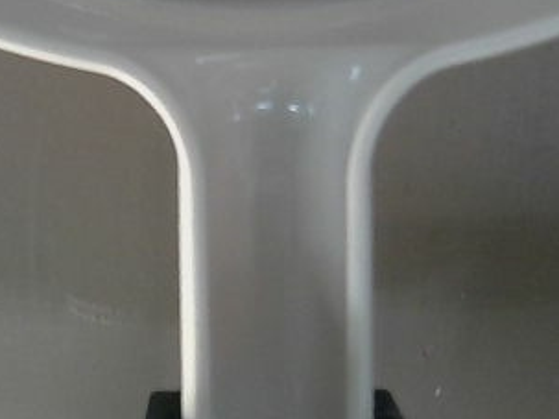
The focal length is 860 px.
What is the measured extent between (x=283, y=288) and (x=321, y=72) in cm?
3.6

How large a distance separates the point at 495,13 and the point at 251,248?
2.81 inches

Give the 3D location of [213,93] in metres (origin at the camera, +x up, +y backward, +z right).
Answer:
(0.019, -0.144, -0.011)

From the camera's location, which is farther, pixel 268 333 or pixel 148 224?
pixel 148 224

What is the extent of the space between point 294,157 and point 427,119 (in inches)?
2.77

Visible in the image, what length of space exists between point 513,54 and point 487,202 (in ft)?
0.11

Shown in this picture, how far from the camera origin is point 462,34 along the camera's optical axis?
16.1cm

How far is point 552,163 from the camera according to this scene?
208 millimetres

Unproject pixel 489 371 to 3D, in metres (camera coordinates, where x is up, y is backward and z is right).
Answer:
(-0.040, -0.218, 0.052)

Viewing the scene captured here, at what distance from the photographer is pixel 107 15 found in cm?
18.5

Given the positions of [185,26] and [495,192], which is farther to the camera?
[495,192]

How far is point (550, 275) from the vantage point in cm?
21.4

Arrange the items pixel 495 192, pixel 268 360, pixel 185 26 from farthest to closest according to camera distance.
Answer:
pixel 495 192, pixel 185 26, pixel 268 360

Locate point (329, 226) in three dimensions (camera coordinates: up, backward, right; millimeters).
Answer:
(-3, -145, 8)

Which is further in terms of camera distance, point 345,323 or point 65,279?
point 65,279

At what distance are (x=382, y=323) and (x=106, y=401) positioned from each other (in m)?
0.07

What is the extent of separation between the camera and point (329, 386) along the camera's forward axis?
0.473 feet

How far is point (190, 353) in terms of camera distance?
14.5 centimetres

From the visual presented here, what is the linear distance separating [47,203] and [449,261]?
0.10m

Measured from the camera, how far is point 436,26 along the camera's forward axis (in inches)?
6.64

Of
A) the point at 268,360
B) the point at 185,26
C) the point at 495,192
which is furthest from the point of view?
the point at 495,192

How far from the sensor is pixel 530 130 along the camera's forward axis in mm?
207

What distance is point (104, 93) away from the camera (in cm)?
20.2
